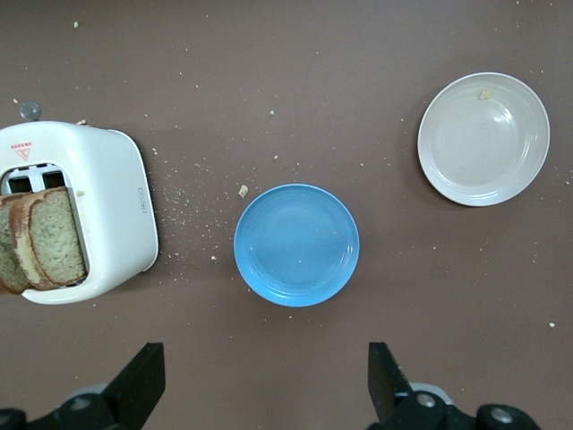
If you kept only the pixel columns with index below width / 2, would the toaster still be visible? yes
As the wrist camera sees it, which direction, left or right, brings the gripper toward contact with the toaster? left
